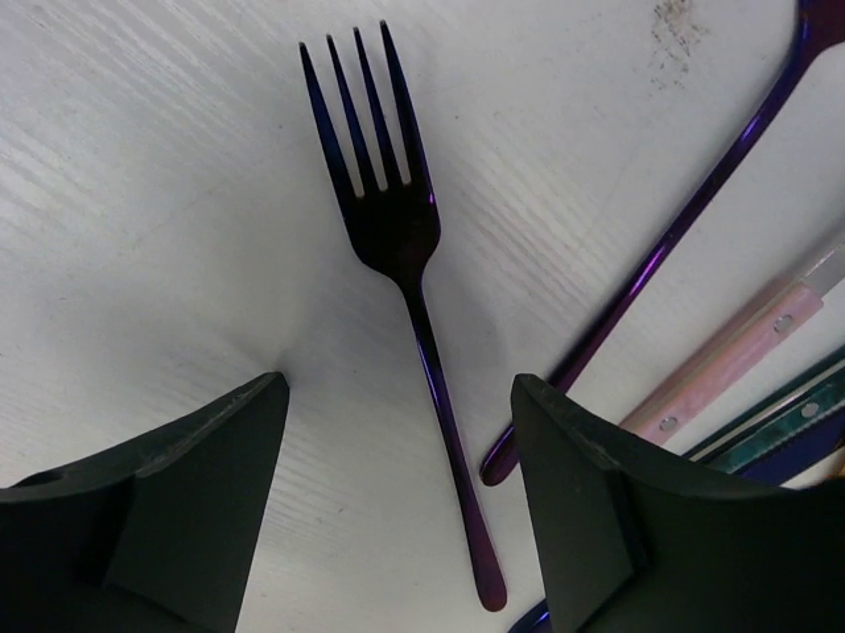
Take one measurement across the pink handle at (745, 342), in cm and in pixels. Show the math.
Real span ≈ 1.5 cm
Endpoints: (728, 322), (761, 359)
Span in the image = √((761 - 728)² + (359 - 322)²) = 50 px
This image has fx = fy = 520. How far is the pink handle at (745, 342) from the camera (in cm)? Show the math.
Distance = focal length · real span / span in the image = 520 · 1.5 / 50 = 15.6 cm
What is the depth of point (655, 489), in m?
0.064
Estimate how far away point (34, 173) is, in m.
0.114
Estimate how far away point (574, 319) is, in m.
0.155
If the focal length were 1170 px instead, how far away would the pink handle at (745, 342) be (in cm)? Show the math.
Distance = focal length · real span / span in the image = 1170 · 1.5 / 50 = 35.1 cm
